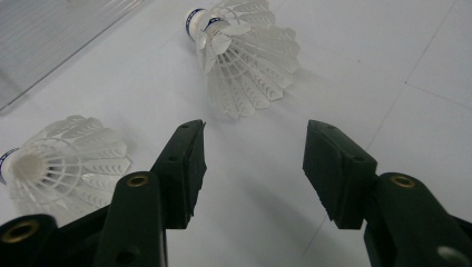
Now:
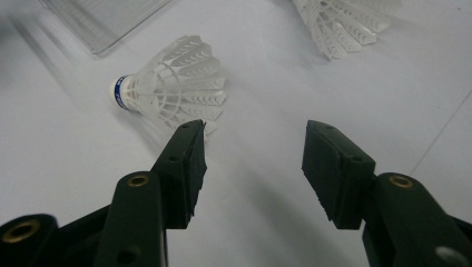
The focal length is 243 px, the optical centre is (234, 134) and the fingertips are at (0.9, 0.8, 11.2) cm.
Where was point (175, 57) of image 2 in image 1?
[62, 132]
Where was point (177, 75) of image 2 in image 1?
[73, 145]
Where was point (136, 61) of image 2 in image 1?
[39, 121]
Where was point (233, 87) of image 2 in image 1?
[139, 151]
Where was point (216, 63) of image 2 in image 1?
[112, 133]
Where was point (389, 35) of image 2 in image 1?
[295, 89]
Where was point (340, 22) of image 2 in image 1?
[248, 76]
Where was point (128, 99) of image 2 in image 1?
[16, 175]
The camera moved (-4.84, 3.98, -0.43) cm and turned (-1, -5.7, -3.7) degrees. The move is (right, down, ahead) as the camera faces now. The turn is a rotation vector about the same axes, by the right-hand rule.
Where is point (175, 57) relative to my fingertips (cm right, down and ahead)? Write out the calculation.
In image 1: (62, 132)
Lens distortion: small
Without the rotation = (62, 132) rotated by (1, 5.7, 3.7) degrees = (96, 118)
Parallax in x = 96 - 175 = -79 px
Pixels from centre = 96 - 234 = -138 px
Depth = (focal length × move right - pixels from centre × move ahead) / parallax = (243 × (-4.84) - (-138) × (-0.43)) / (-79) = (-1176.12 - 59.34) / (-79) = -1235.46 / (-79) = 15.6 cm
Right of the camera = (x - centre x) × depth / focal length = (175 - 234) × 15.6 / 243 = -3.8 cm
Down from the camera = (y - centre y) × depth / focal length = (57 - 134) × 15.6 / 243 = -4.9 cm
Offset = (right, down, depth) - fingertips = (-3.8, -4.9, 15.6) - (0.9, 0.8, 11.2) = (-4.7, -5.7, 4.4) cm
If I closed now, would that point be between the fingertips? no
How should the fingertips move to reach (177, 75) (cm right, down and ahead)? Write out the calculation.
In image 1: (73, 145)
Lens distortion: small
Without the rotation = (73, 145) rotated by (1, 5.7, 3.7) degrees = (106, 131)
Parallax in x = 106 - 177 = -71 px
Pixels from centre = 106 - 234 = -128 px
Depth = (focal length × move right - pixels from centre × move ahead) / parallax = (243 × (-4.84) - (-128) × (-0.43)) / (-71) = (-1176.12 - 55.04) / (-71) = -1231.16 / (-71) = 17.3 cm
Right of the camera = (x - centre x) × depth / focal length = (177 - 234) × 17.3 / 243 = -4.1 cm
Down from the camera = (y - centre y) × depth / focal length = (75 - 134) × 17.3 / 243 = -4.2 cm
Offset = (right, down, depth) - fingertips = (-4.1, -4.2, 17.3) - (0.9, 0.8, 11.2) = (-5.0, -5.0, 6.1) cm
If I closed now, would that point be between the fingertips? no
